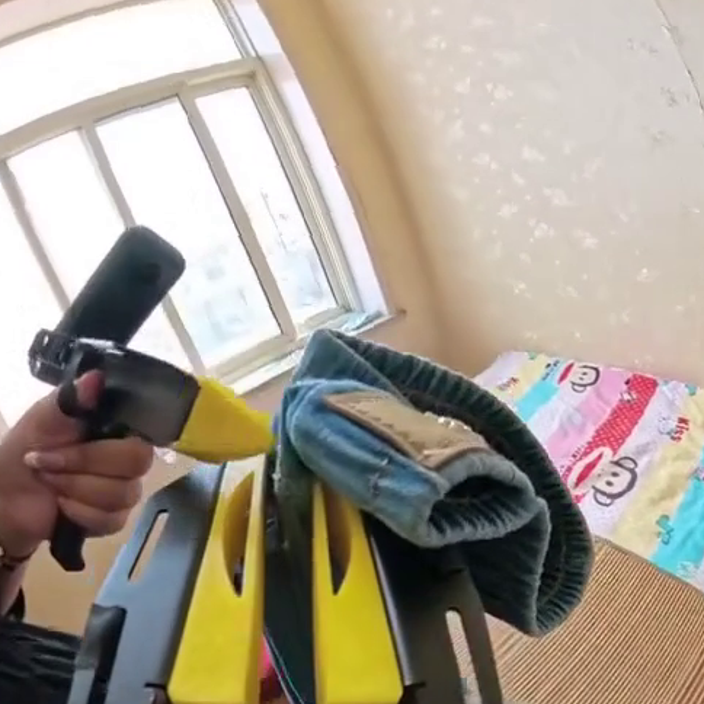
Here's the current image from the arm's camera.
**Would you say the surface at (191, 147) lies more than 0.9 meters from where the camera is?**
Yes.

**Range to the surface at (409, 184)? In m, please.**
2.26 meters.

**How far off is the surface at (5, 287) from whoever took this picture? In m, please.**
1.44 meters.

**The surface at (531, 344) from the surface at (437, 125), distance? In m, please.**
1.18 meters.

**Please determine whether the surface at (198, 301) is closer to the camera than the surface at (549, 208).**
No.

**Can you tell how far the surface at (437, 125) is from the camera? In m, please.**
1.96 meters.

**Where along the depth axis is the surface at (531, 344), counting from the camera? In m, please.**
2.09 meters.

